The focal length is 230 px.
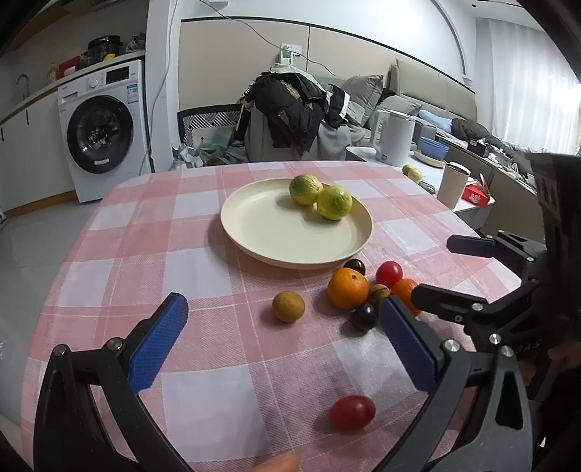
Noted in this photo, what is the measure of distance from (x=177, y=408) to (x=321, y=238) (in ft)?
0.910

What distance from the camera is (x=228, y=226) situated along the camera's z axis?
30.7cm

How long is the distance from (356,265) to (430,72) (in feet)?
9.776

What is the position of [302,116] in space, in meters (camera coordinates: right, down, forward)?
(0.070, -0.660, 1.147)

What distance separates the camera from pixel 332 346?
201 mm

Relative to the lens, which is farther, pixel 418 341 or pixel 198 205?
pixel 198 205

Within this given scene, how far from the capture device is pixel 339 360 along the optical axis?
0.620 feet

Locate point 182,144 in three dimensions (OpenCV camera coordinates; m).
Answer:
(-0.772, -0.648, 1.418)

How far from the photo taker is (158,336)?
0.249 ft

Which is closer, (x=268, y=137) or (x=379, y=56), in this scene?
(x=268, y=137)

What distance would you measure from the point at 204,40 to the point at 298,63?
2.646 ft

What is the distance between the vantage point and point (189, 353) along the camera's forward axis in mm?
179

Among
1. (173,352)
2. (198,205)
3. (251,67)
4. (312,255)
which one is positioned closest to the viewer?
(173,352)

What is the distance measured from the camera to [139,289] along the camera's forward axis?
0.737 feet

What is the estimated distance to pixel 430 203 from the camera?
18.57 inches

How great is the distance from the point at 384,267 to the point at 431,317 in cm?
8.9

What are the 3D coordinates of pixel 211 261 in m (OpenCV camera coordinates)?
(-0.100, 0.032, 0.278)

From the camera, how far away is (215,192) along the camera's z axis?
42.0 cm

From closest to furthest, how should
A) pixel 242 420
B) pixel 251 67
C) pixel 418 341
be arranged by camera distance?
pixel 418 341
pixel 242 420
pixel 251 67

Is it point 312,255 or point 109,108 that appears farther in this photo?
point 109,108

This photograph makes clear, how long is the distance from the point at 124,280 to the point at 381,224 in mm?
399

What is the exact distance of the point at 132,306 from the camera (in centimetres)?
20.4

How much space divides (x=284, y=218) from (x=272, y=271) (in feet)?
0.361
